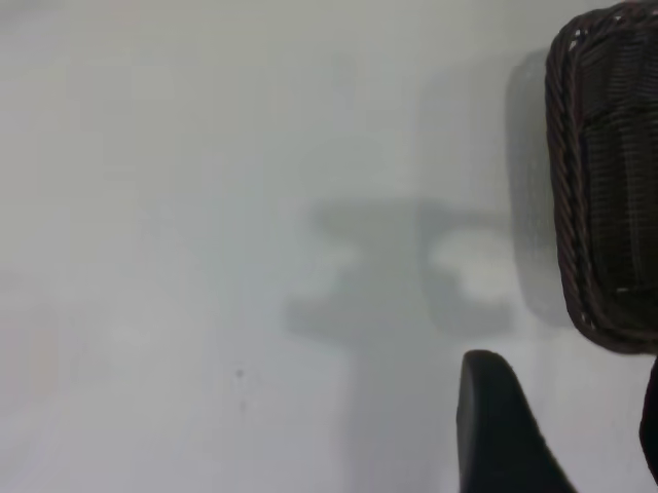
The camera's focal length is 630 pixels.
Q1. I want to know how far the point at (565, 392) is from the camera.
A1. Approximately 44.9 cm.

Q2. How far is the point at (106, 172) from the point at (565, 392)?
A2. It comes to 37.8 cm.

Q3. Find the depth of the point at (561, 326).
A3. Roughly 44.9 cm.

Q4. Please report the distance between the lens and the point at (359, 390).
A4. The point at (359, 390) sits about 46.6 cm away.

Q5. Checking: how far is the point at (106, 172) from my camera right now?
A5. Maybe 48.9 cm.

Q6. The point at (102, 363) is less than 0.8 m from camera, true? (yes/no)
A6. Yes.

